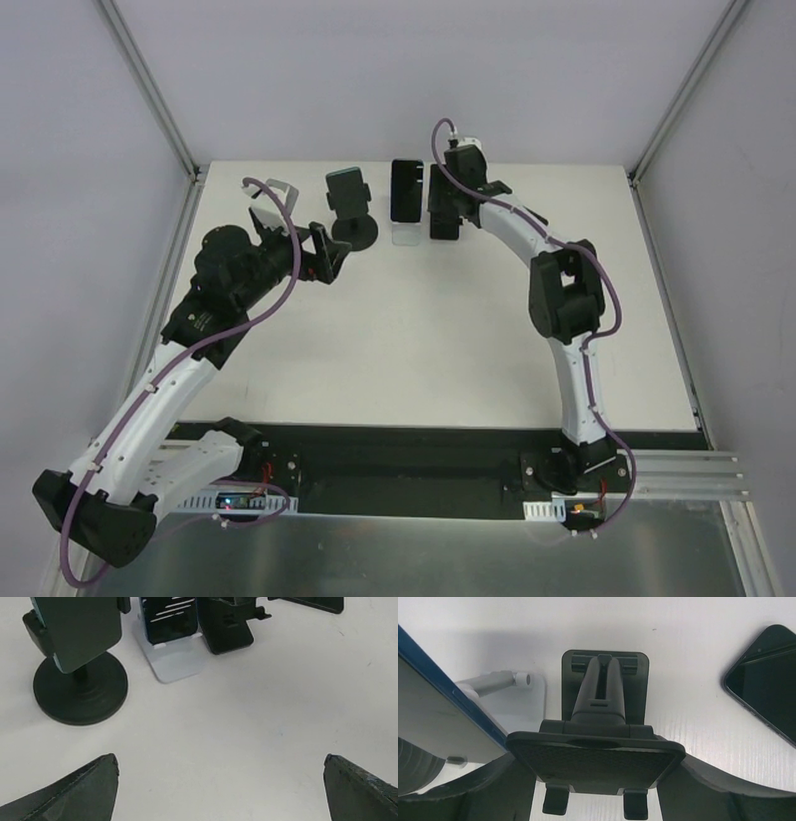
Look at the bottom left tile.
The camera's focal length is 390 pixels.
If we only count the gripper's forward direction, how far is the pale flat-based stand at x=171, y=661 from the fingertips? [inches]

12.4

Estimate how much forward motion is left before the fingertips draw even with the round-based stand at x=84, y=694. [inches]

9.4

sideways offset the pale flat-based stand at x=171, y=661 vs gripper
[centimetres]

7.2 to the left

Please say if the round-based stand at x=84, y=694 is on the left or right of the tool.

left

